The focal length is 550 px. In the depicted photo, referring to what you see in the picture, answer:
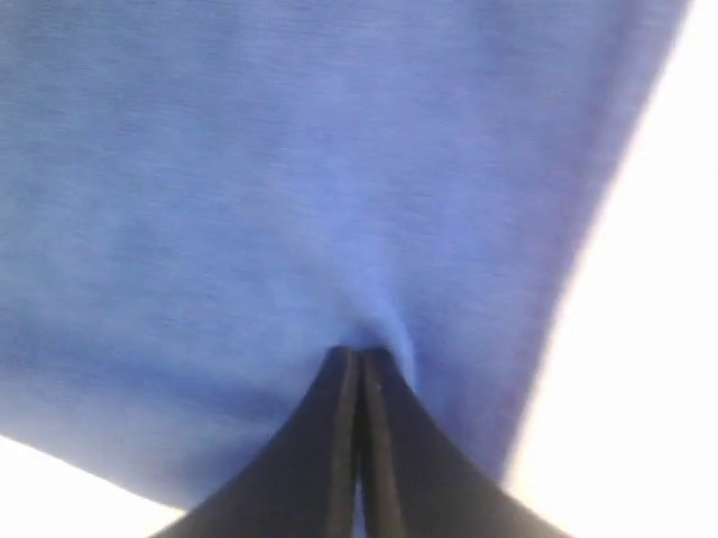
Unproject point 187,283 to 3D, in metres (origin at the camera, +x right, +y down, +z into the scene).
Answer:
(-0.039, 0.009, 0.128)

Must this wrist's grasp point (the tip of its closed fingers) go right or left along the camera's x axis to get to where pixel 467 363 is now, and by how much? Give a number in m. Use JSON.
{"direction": "right", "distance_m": 0.025}

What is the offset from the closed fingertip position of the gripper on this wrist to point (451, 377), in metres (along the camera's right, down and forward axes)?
(0.022, -0.003, 0.004)

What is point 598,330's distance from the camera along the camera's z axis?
0.396 ft

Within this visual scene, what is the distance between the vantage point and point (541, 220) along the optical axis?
0.115 metres

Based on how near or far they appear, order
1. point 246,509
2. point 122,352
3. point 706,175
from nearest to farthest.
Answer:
point 246,509 → point 706,175 → point 122,352

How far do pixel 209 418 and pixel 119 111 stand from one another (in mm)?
73

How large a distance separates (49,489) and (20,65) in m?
0.112

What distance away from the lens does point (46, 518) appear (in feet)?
0.514

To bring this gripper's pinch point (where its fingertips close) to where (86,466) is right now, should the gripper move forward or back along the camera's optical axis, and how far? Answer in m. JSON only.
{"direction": "forward", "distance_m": 0.023}

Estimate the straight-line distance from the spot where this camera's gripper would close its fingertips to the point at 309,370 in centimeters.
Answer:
1.3

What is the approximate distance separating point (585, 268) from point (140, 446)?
0.113m

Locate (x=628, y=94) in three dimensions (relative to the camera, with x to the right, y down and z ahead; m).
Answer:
(0.053, -0.030, 0.109)

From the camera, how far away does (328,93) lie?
0.377ft

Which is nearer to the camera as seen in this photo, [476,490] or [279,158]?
[476,490]

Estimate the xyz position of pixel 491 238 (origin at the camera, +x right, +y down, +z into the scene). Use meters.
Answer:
(0.028, -0.002, 0.117)

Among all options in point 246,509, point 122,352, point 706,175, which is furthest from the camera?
point 122,352

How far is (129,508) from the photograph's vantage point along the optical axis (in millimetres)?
151

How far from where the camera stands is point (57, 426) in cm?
14.0

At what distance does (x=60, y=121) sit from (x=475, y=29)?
3.57 inches

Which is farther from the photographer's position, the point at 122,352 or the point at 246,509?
the point at 122,352

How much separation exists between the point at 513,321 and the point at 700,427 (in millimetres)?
46

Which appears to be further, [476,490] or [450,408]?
[450,408]

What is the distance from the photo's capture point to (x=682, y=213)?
0.373 ft

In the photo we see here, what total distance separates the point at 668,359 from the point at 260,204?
9.4 cm

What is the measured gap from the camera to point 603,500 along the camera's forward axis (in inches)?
5.00

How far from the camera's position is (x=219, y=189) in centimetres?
12.3
